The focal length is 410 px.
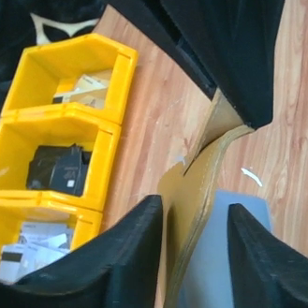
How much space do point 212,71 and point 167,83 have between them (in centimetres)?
46.0

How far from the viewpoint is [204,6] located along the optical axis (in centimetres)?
10.5

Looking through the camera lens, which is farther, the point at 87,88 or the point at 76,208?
the point at 87,88

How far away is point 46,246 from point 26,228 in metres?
0.063

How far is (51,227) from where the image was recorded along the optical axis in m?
0.567

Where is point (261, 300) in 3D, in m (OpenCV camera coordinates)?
(0.021, 0.029, 0.078)

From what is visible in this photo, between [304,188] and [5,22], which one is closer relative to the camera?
[304,188]

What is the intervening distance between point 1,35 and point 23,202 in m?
0.291

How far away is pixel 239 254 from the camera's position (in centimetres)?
11.4

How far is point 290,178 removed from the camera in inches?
17.12

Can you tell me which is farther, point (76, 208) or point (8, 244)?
point (8, 244)

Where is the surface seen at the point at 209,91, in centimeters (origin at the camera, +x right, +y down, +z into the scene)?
(1.9, -2.1, 13.5)

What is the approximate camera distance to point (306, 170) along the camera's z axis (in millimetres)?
429

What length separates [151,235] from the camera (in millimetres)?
124

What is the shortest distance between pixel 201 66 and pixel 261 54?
0.022 m

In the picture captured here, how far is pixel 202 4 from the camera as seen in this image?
0.104 metres

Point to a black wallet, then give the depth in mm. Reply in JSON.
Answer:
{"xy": [57, 169], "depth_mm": 589}

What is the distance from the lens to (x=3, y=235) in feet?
1.930
